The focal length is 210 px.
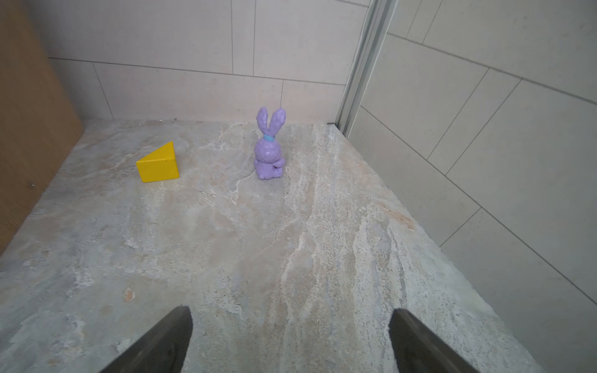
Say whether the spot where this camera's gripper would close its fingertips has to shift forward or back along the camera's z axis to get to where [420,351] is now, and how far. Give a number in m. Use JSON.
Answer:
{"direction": "back", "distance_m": 0.022}

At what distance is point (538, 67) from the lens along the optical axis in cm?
20.7

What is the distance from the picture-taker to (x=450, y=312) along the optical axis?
0.692 feet

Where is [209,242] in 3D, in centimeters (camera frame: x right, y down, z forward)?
(-8.7, 4.8, 22.4)

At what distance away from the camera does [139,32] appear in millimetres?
320

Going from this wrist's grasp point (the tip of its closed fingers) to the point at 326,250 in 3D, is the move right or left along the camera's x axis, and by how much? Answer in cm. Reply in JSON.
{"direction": "right", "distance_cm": 4.0}

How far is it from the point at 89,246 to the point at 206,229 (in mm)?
106

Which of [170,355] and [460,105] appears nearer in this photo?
[170,355]

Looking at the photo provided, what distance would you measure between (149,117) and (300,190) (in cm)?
32.0

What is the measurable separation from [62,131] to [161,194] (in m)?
0.17

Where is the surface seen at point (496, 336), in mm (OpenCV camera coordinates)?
(199, 127, 201)

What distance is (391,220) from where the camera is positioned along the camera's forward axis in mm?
291

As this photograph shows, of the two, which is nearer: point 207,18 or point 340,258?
point 340,258

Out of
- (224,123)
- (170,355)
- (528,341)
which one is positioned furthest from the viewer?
(224,123)

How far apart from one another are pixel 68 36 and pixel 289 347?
1.578 feet

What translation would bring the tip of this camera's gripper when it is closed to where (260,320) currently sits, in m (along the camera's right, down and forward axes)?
(-0.026, 0.050, 0.084)

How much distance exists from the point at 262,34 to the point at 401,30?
0.776 feet

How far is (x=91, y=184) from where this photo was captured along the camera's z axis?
256 mm

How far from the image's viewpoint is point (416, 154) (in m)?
0.34

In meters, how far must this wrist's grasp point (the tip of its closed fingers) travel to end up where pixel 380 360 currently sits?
0.13

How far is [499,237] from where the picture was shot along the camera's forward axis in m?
0.24

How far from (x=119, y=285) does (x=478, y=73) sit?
17.27 inches

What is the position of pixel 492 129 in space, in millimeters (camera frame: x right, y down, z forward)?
(237, -72, 245)

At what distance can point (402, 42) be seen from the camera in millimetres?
352

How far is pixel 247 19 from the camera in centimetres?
34.4

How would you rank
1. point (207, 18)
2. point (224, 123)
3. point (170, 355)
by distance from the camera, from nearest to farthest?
point (170, 355) → point (207, 18) → point (224, 123)

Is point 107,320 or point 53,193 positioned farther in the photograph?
point 53,193
